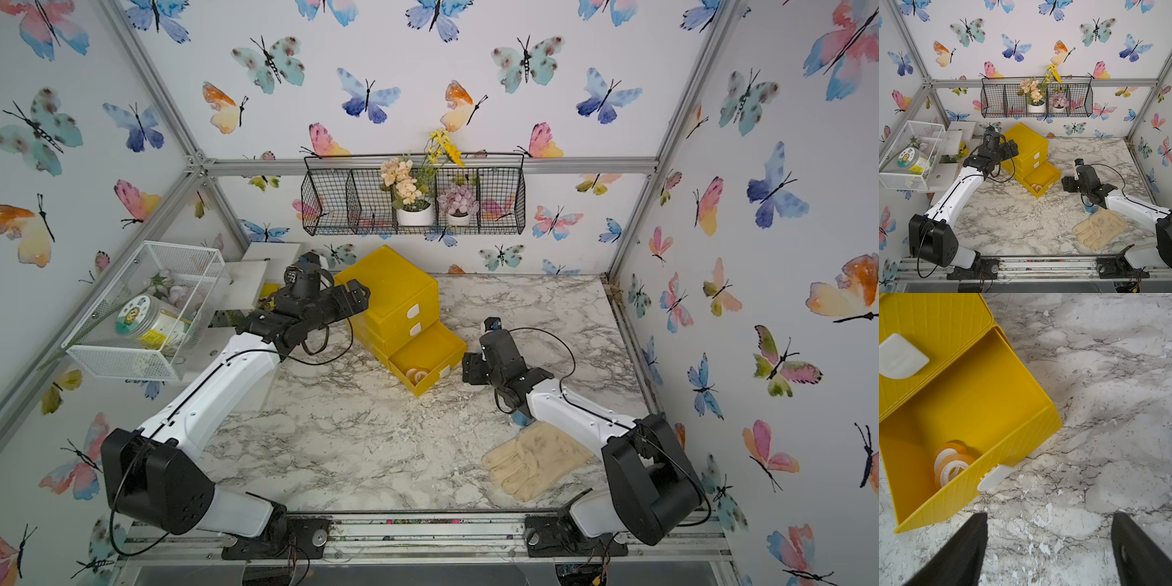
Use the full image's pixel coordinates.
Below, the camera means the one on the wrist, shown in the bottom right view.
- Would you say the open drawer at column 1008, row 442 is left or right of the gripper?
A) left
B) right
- A
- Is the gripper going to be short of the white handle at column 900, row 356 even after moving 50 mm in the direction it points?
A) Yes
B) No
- A
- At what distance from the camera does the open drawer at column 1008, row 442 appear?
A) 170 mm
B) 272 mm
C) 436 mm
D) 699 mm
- A
